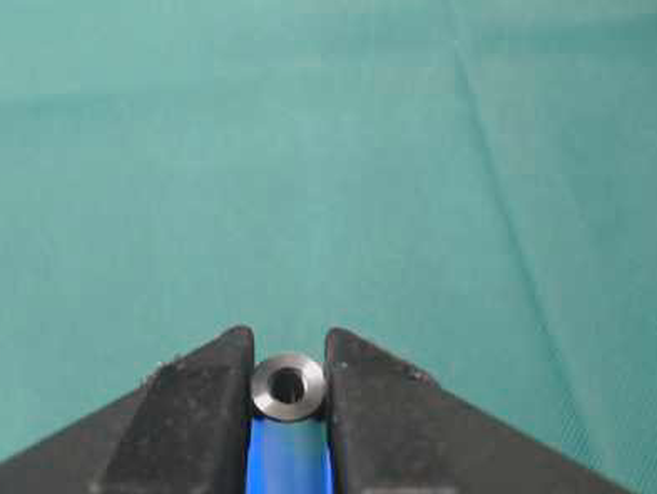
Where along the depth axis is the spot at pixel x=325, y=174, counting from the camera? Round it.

approx. 32 cm

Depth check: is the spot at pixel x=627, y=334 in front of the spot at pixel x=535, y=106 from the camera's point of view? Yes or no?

yes

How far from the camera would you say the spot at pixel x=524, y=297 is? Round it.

approx. 30 cm

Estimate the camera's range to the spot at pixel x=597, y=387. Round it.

approx. 28 cm

